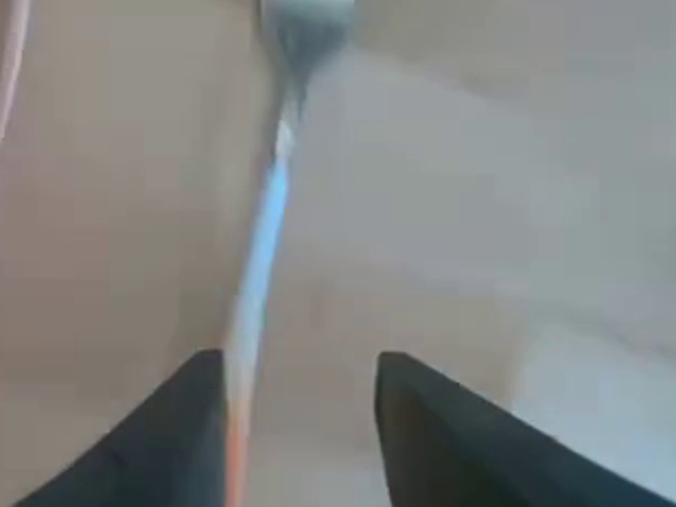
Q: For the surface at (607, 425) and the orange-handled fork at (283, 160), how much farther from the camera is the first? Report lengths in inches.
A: 1.5 in
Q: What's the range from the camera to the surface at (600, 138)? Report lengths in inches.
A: 7.8 in
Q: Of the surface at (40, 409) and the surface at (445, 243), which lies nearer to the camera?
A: the surface at (40, 409)
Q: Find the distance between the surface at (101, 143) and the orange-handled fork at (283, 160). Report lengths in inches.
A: 1.6 in
